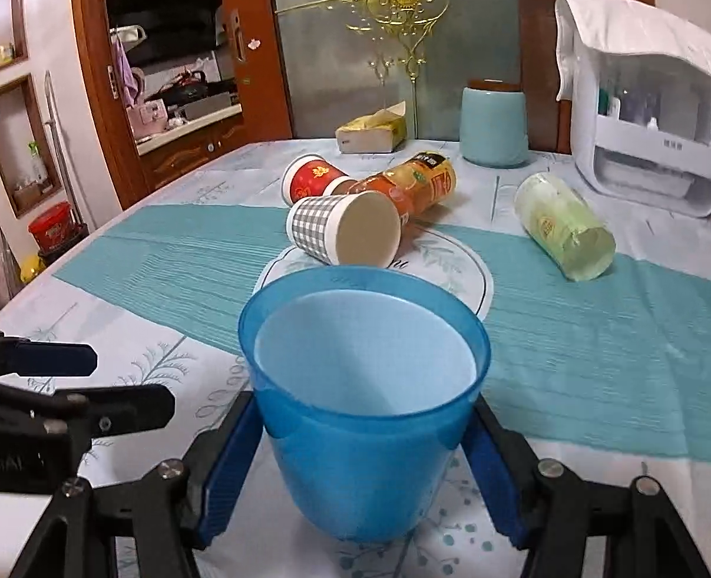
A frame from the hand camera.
Find the real distance, not the image one, between the surface at (x=252, y=415) and the surface at (x=155, y=306). Use centimetres. Roughly is fine. Leave out the unit.
26
The surface at (x=450, y=112) vs the surface at (x=155, y=306): how much deeper into the scene is the first in centimetres? Roughly is fine. Leave out the unit.
34
What's the camera's distance to the surface at (x=648, y=284) in centimetres? Roughly is fine. Leave out the unit.
25
Relative to the camera, is the surface at (x=490, y=55) farther off than the surface at (x=252, y=415)? Answer yes or no.
Yes
distance camera the surface at (x=552, y=575)
Use centimetres. Roughly is fine. Leave out the unit.
4
Please report the distance between the lens and the surface at (x=542, y=454). Use centimetres. Roughly is fine. Leave out the unit.
16
In three-dimensional space, how far apart are the surface at (x=648, y=284) and the surface at (x=490, y=55) in centimetres? Roughly is fine. Leave out the unit.
54
